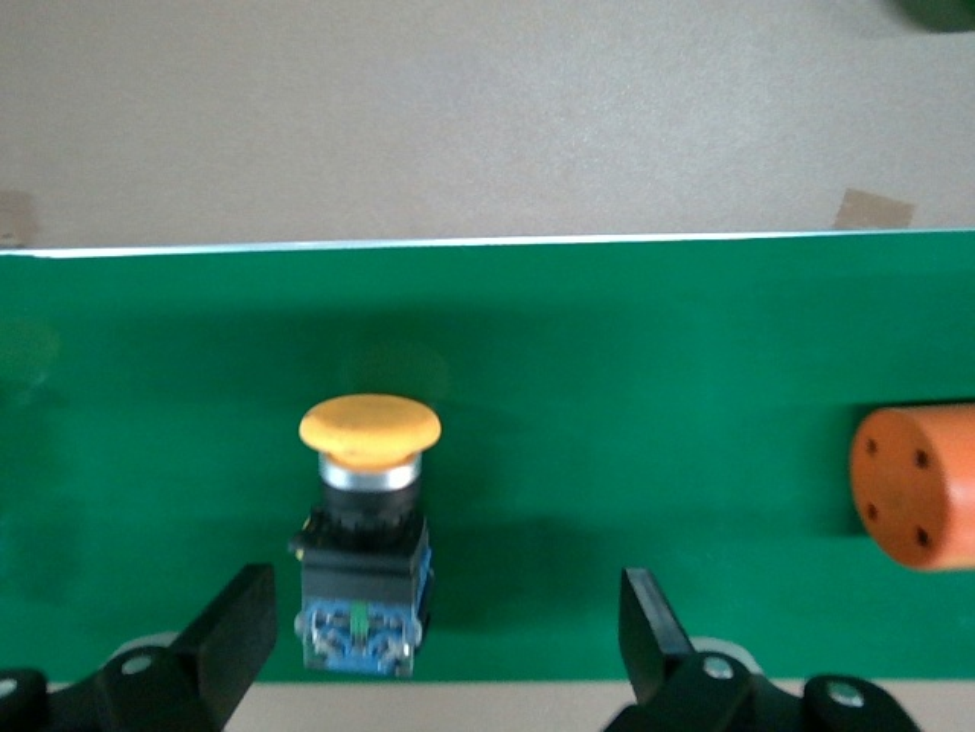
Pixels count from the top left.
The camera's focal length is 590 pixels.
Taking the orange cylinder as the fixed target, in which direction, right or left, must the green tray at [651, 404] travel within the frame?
Right.

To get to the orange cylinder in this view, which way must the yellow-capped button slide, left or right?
Right.

